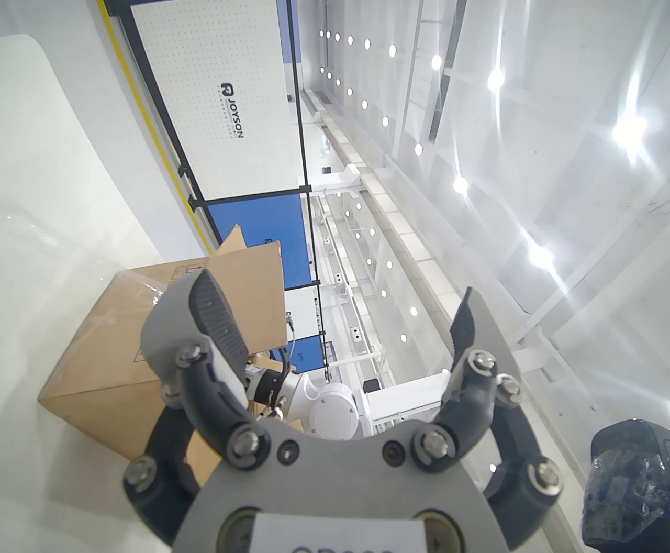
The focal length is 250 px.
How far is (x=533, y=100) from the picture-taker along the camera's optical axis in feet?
8.462

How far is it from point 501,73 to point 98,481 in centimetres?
438.2

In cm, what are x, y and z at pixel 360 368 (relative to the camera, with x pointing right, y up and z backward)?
(48.3, -221.6, -601.8)

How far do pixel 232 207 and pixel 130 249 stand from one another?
232.9 cm

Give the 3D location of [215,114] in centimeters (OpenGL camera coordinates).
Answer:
(-101.5, 130.7, -196.2)

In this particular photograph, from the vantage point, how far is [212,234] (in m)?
2.743

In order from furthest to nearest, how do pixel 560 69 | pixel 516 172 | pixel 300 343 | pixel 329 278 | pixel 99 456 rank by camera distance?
pixel 329 278 > pixel 300 343 > pixel 516 172 > pixel 560 69 > pixel 99 456

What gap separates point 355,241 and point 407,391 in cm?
449.2

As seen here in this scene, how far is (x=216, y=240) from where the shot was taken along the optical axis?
2.786 metres

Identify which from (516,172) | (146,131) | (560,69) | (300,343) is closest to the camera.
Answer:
(146,131)

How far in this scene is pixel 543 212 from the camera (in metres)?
2.761

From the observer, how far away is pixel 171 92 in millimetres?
1780

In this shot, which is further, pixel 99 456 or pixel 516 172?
pixel 516 172

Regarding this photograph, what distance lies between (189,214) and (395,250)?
454.1 centimetres

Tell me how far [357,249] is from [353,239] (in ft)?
1.134

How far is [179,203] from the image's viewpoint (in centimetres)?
216.7

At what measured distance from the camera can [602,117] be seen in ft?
6.564

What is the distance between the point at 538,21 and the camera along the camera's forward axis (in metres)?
2.253

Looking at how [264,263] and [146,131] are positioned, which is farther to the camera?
[146,131]

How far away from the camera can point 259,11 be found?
1.582 metres

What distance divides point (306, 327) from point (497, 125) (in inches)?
158.62

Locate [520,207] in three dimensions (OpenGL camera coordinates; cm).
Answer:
(222.1, 86.0, -303.3)

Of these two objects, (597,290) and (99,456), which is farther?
(597,290)
